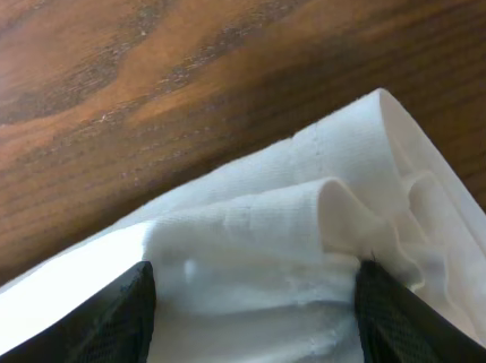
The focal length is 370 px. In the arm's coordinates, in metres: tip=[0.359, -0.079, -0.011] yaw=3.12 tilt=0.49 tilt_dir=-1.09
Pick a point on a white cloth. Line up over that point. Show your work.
White cloth: pixel (255, 238)
Spot straight below the gripper: (257, 292)
Error right in the image ≈ 0.000 m
Error up in the image ≈ 0.014 m
Image right, in the arm's axes = (cos(yaw), sin(yaw)) = (cos(3.12), sin(3.12)) = (-1.000, 0.022)
Image up, in the arm's axes = (-sin(yaw), cos(yaw)) = (-0.022, -1.000)
Move = error right × image right + error up × image up = 0.000 × (-1.000, 0.022) + 0.014 × (-0.022, -1.000) = (0.000, -0.014) m
Goal = tip + move = (0.359, -0.079) + (0.000, -0.014) = (0.359, -0.093) m
Length of the move = √(0.000² + (-0.014)²) = 0.014 m
Lined up before moving (within 0.02 m)? 0.014 < 0.02, so yes
